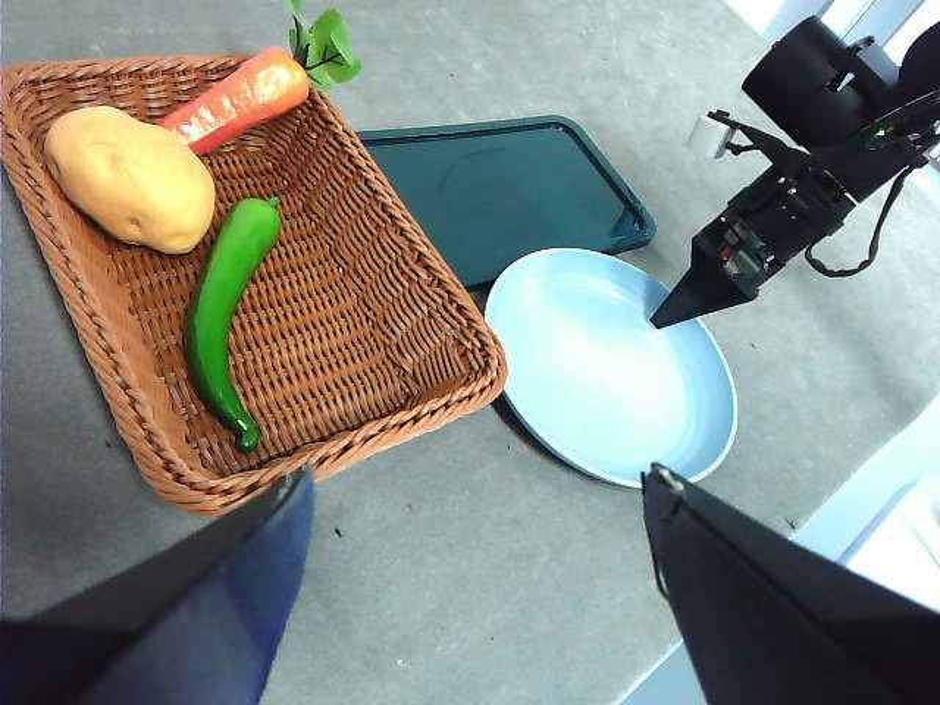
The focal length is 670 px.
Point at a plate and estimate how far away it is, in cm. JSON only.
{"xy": [602, 369], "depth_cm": 49.1}
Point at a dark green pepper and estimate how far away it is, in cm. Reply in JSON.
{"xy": [222, 315], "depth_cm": 36.6}
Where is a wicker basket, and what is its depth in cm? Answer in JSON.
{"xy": [428, 315], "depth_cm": 40.6}
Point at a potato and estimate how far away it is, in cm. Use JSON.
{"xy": [129, 179], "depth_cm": 35.1}
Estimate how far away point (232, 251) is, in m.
0.384
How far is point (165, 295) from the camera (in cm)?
38.4
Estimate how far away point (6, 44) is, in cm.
45.7
